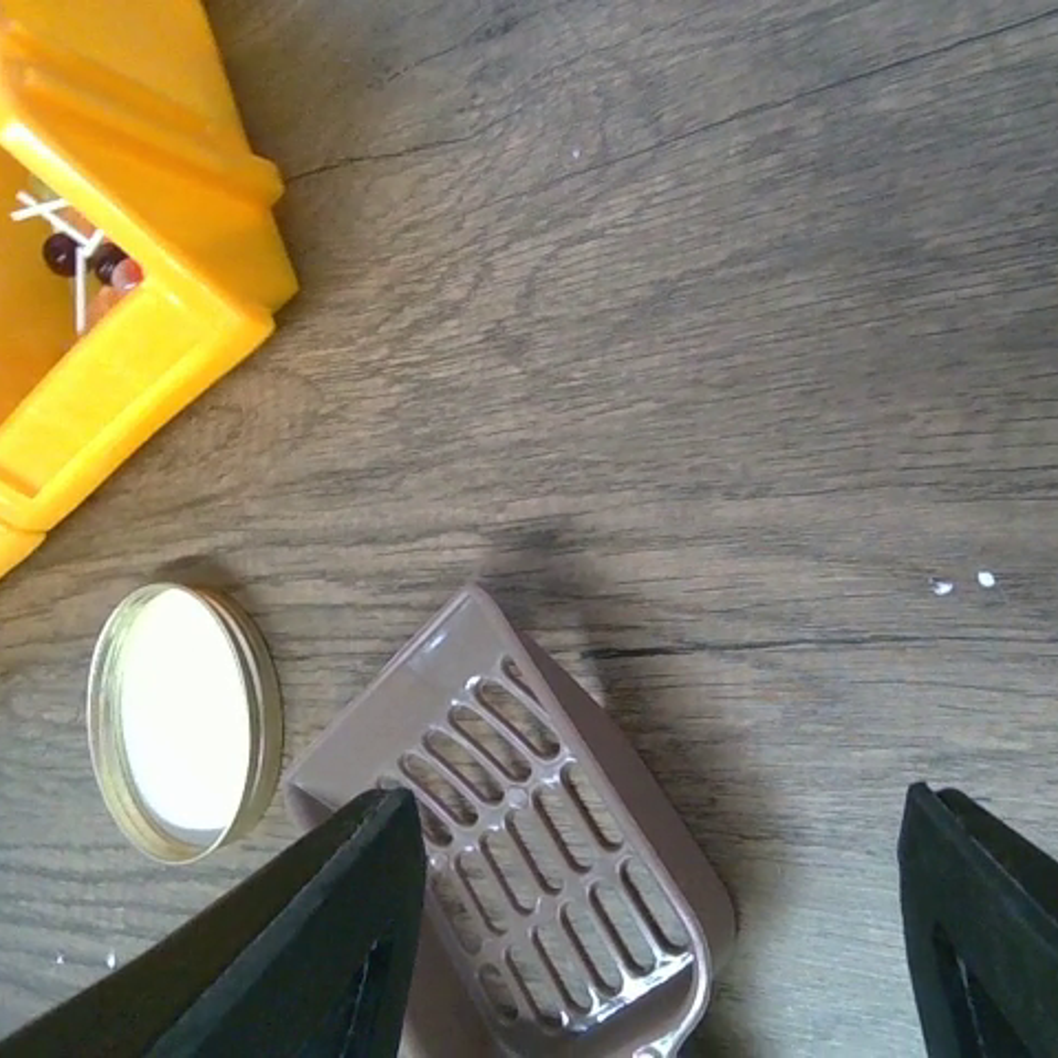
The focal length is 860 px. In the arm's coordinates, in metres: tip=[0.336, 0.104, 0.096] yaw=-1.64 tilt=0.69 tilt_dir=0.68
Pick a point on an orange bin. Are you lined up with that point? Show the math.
Orange bin: pixel (100, 98)
Going straight down, the gripper lands at: (866, 727)
Error right in the picture ≈ -0.158 m
Error up in the picture ≈ 0.137 m
Picture right, in the arm's axes = (cos(yaw), sin(yaw)) = (cos(-1.64), sin(-1.64)) = (-0.069, -0.998)
Picture up, in the arm's axes = (-sin(yaw), cos(yaw)) = (0.998, -0.069)
Move = error right × picture right + error up × picture up = -0.158 × (-0.069, -0.998) + 0.137 × (0.998, -0.069) = (0.148, 0.148) m
Target = tip + move = (0.336, 0.104) + (0.148, 0.148) = (0.484, 0.252) m
Distance to move = √(0.148² + 0.148²) = 0.209 m
Lined up (within 0.02 m)? 0.209 ≥ 0.02, so no
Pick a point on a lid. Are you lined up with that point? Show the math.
Lid: pixel (181, 684)
Going straight down, the gripper lands at: (866, 727)
Error right in the picture ≈ -0.217 m
Error up in the picture ≈ -0.007 m, ignoring height (the point only appears above the landing spot because of the viewpoint)
Picture right, in the arm's axes = (cos(yaw), sin(yaw)) = (cos(-1.64), sin(-1.64)) = (-0.069, -0.998)
Picture up, in the arm's axes = (-sin(yaw), cos(yaw)) = (0.998, -0.069)
Move = error right × picture right + error up × picture up = -0.217 × (-0.069, -0.998) + (-0.007) × (0.998, -0.069) = (0.008, 0.217) m
Target = tip + move = (0.336, 0.104) + (0.008, 0.217) = (0.344, 0.321) m
Distance to move = √(0.008² + 0.217²) = 0.217 m
Lined up (within 0.02 m)? 0.217 ≥ 0.02, so no
